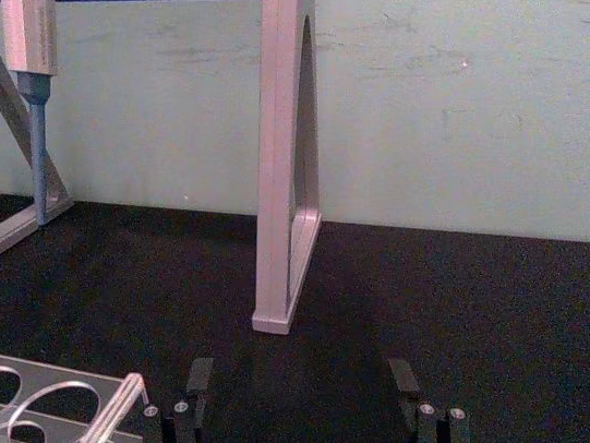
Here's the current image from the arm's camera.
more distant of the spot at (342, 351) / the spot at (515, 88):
The spot at (515, 88)
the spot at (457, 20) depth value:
34.9 cm
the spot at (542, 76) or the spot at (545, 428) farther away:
The spot at (542, 76)
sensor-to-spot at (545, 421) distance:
23.2 cm
